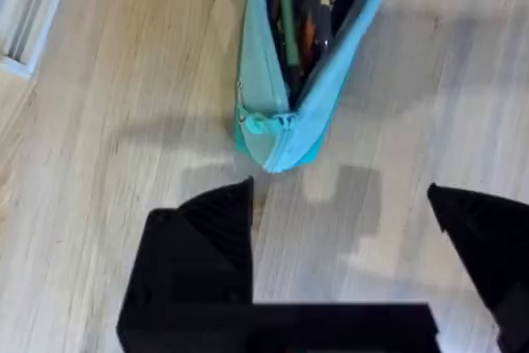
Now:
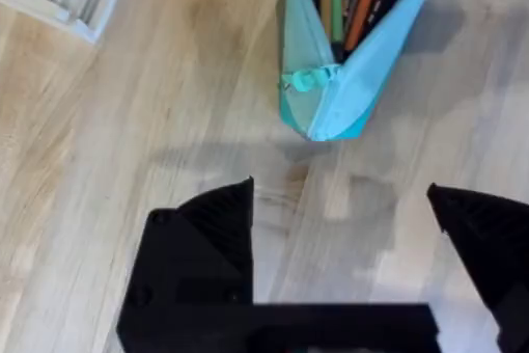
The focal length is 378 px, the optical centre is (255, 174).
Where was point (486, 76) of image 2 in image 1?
[438, 87]
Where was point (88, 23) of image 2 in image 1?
[19, 58]
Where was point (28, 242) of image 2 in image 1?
out of view
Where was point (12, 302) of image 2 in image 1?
out of view
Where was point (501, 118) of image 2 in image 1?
[454, 129]
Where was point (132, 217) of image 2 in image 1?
[87, 260]
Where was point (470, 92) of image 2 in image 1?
[423, 105]
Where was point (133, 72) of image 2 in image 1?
[74, 105]
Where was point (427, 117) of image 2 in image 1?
[383, 133]
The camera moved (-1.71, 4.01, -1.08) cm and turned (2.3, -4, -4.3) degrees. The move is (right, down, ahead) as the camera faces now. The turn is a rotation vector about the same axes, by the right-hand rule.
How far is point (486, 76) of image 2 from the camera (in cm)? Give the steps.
In image 1: (438, 87)
Lens distortion: small
Without the rotation = (438, 87) rotated by (-2.3, 4, 4.3) degrees = (476, 115)
Parallax in y = 115 - 76 = 39 px
Pixels from centre = 115 - 174 = -59 px
Depth = (focal length * move down - pixels from centre * move ahead) / parallax = (378 * 4.01 - (-59) * (-1.08)) / 39 = (1515.78 - 63.72) / 39 = 1452.06 / 39 = 37.2 cm
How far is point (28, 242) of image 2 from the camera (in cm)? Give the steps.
In image 1: out of view, so can't triangulate
Estimated depth ~ 36.8 cm
